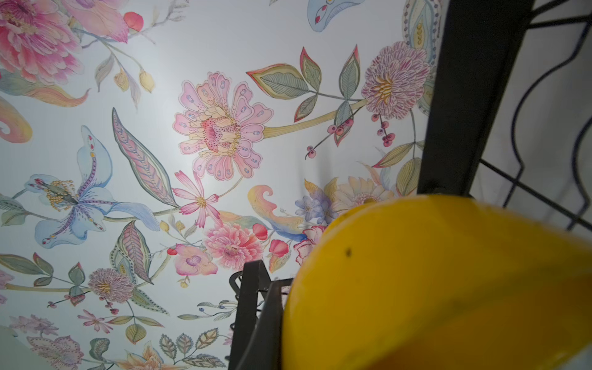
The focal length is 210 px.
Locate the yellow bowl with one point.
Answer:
(432, 281)

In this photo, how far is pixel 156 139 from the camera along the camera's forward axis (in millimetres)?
313

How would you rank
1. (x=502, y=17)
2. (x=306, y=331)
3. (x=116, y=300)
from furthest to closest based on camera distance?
(x=116, y=300)
(x=502, y=17)
(x=306, y=331)

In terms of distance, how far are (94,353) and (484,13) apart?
920mm

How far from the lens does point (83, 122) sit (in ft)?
0.978

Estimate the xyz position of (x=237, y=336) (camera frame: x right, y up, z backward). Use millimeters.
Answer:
(-39, -115, -159)

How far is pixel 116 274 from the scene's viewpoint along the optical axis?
1.413 ft

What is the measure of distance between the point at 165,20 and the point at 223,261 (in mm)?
380

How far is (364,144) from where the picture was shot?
0.323 m

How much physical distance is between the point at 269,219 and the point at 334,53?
10.59 inches

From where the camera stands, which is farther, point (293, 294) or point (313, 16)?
point (313, 16)

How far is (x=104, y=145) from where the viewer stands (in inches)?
12.35

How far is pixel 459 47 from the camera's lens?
0.449 feet

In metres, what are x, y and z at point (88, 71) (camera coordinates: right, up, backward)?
(-0.260, 0.127, -0.270)

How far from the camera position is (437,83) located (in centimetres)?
15.1

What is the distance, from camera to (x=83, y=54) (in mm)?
261

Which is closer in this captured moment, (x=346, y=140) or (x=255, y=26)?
(x=255, y=26)

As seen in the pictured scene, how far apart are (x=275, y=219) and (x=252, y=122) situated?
0.171 metres
